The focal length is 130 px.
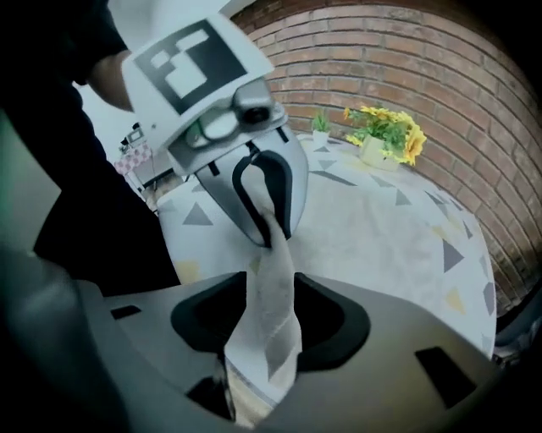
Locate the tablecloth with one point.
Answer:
(406, 227)

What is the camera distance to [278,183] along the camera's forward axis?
0.129 m

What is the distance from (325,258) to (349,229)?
6.2 centimetres

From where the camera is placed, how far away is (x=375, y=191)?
8.87 inches

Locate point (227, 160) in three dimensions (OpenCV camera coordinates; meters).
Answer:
(-0.036, -0.043, 0.095)

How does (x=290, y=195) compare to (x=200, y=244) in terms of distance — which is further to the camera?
(x=200, y=244)

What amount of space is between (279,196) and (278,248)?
0.170 ft

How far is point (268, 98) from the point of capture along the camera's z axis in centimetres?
6.3

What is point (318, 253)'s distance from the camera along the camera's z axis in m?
0.148

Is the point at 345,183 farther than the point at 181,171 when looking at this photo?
Yes

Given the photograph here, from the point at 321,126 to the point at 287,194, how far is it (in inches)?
15.68

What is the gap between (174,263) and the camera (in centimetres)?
14.3

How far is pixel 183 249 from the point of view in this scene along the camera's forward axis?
15.6 cm

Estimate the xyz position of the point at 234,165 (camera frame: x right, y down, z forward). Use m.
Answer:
(-0.030, -0.039, 0.097)

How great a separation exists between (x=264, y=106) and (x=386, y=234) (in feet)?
0.733

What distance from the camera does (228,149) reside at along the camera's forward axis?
0.091 m

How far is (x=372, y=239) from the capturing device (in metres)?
0.153

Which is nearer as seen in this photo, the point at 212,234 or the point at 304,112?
the point at 212,234
